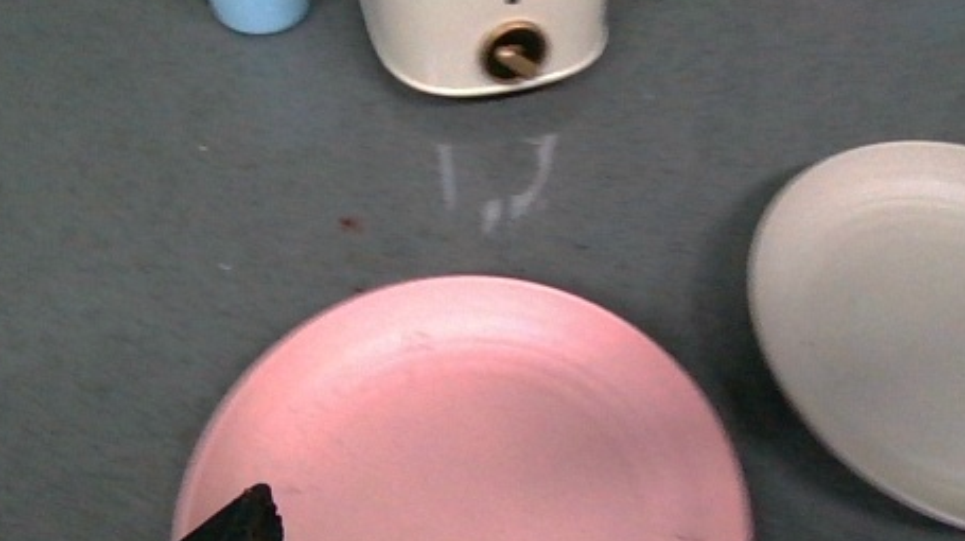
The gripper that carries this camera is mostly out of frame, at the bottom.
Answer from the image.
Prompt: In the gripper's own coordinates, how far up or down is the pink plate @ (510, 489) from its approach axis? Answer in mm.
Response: down by 170 mm

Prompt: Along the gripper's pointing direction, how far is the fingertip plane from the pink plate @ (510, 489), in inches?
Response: 8.2 in

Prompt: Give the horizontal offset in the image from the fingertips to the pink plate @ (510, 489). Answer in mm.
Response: left by 23 mm

